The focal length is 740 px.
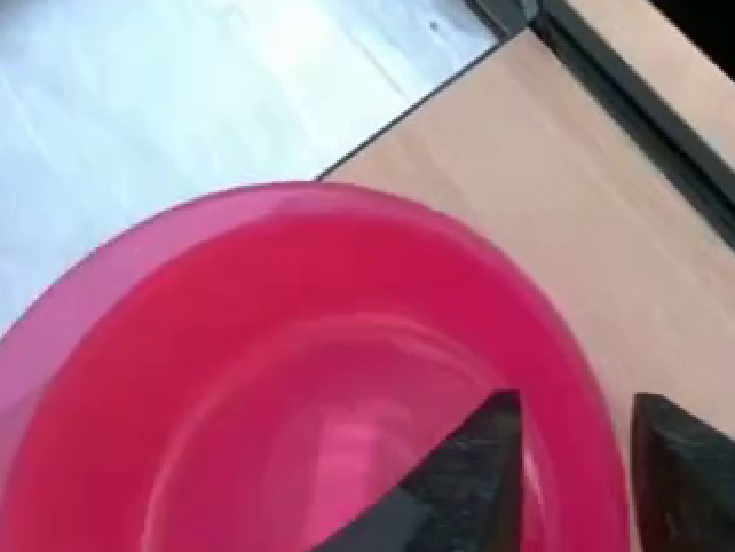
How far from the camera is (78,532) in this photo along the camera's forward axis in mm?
149

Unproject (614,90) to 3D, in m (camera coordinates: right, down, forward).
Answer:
(0.071, -0.054, 0.208)

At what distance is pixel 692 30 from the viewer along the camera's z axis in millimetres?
611

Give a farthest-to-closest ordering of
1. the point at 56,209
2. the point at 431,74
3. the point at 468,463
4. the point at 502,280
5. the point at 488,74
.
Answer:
the point at 56,209
the point at 431,74
the point at 488,74
the point at 502,280
the point at 468,463

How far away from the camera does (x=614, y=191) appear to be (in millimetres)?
172

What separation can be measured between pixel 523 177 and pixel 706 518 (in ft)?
0.406

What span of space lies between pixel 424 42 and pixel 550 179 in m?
0.111

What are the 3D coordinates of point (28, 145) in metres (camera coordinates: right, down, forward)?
(-0.136, -0.053, 0.338)

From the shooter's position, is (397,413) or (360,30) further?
(360,30)

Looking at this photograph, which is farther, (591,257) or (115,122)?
(115,122)

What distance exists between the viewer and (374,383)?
0.509 ft

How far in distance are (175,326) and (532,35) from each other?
0.119 m

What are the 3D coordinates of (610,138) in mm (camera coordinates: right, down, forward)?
(60, -34, 177)

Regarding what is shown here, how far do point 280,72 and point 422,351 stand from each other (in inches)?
6.95

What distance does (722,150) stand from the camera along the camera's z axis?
0.650 feet

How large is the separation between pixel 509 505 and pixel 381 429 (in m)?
0.074

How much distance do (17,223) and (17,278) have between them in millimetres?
24

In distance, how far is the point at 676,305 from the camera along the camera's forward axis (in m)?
0.157

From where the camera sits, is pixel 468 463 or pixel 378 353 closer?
pixel 468 463

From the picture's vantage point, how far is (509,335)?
0.131 metres

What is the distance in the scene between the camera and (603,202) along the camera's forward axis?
0.172 meters

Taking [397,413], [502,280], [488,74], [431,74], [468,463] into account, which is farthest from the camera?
[431,74]

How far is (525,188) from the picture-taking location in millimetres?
182
